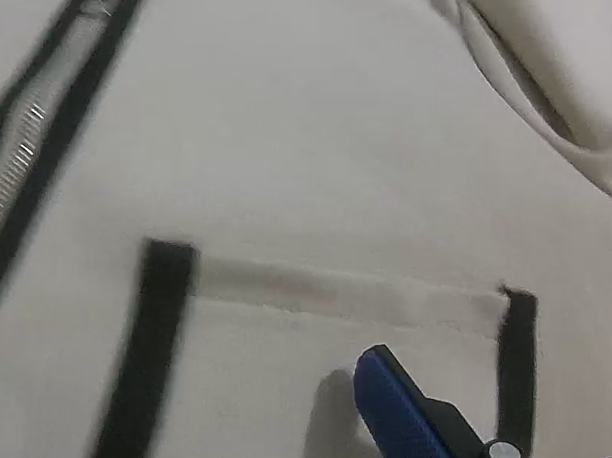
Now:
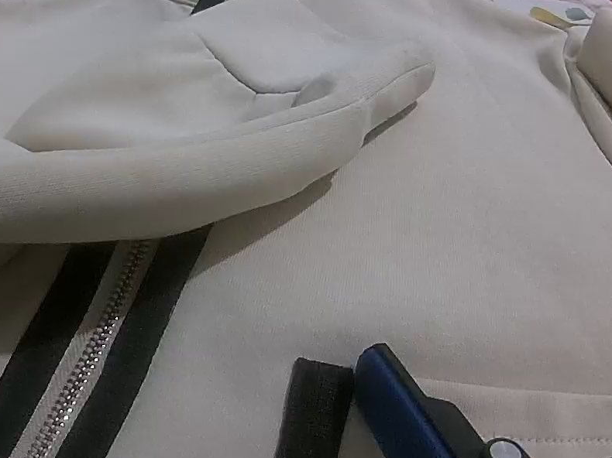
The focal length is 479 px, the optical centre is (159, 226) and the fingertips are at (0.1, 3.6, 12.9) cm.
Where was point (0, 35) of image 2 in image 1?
out of view
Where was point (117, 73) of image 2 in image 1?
[7, 3]
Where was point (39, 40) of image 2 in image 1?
out of view
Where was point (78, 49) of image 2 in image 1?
out of view
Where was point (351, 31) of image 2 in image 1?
out of view
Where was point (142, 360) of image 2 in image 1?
[13, 248]
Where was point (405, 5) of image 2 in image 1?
out of view
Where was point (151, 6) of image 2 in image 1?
out of view
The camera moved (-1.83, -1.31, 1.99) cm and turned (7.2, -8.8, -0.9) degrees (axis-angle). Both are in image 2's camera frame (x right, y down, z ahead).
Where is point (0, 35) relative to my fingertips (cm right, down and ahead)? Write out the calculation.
In image 1: out of view, so can't triangulate
Depth by eye ≈ 29.1 cm
Right of the camera ≈ -10.7 cm
Down from the camera ≈ -12.8 cm
From the fingertips = (right, down, depth) - fingertips = (-10.7, -12.8, 29.1) - (0.1, 3.6, 12.9) = (-10.8, -16.4, 16.2) cm
Between the fingers? no
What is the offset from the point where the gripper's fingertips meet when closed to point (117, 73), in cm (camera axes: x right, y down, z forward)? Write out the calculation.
In image 1: (7, 3)
Lens distortion: too large to triangulate
Depth by eye ≈ 18.3 cm
Right of the camera ≈ -1.7 cm
Down from the camera ≈ -6.1 cm
From the fingertips = (right, down, depth) - fingertips = (-1.7, -6.1, 18.3) - (0.1, 3.6, 12.9) = (-1.8, -9.7, 5.4) cm
Between the fingers? no
